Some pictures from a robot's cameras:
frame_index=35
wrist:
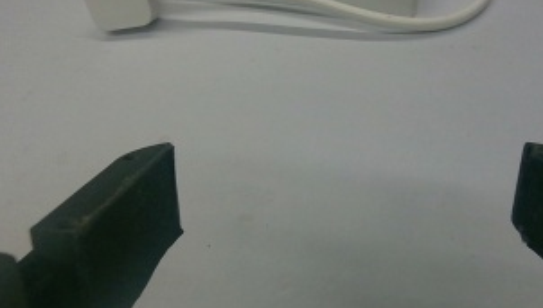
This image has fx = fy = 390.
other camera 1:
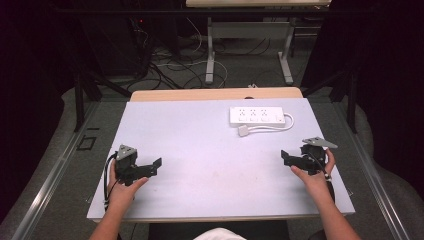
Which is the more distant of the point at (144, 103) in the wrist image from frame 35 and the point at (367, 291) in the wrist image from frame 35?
point at (144, 103) in the wrist image from frame 35

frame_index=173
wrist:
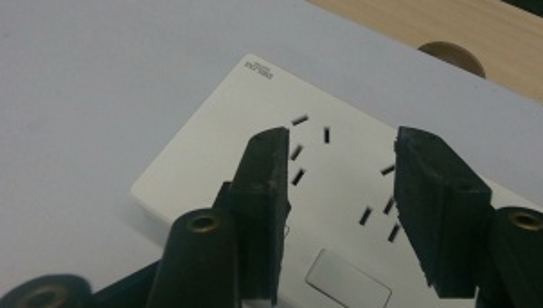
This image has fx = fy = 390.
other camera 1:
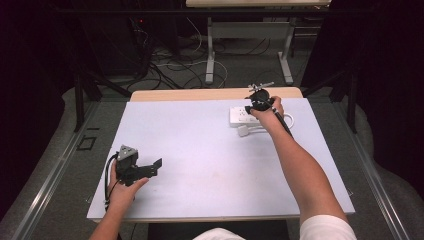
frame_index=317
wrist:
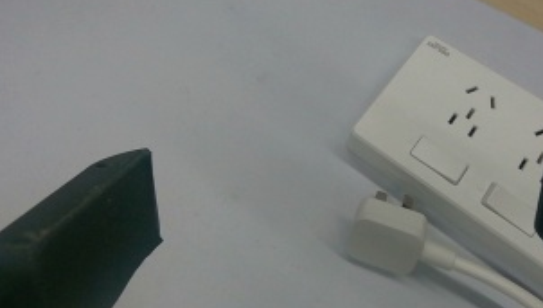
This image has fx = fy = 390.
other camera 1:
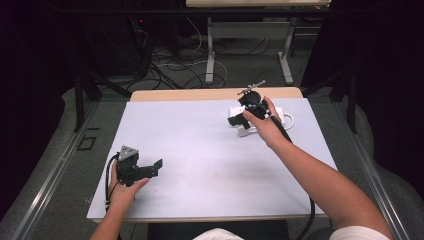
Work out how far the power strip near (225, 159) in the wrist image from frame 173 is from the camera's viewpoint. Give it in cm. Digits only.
16.5

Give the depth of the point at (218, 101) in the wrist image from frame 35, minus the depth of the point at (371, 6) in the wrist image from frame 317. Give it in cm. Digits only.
-7.5

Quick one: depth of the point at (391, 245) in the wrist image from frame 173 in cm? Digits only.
14.8

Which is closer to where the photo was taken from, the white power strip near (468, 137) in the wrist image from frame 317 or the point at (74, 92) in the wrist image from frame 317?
white power strip near (468, 137) in the wrist image from frame 317

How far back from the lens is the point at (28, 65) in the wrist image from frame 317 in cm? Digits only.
28.3

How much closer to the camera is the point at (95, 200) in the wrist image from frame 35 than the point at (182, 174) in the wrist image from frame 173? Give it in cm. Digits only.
9.1

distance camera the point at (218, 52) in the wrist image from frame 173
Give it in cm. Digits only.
22.0

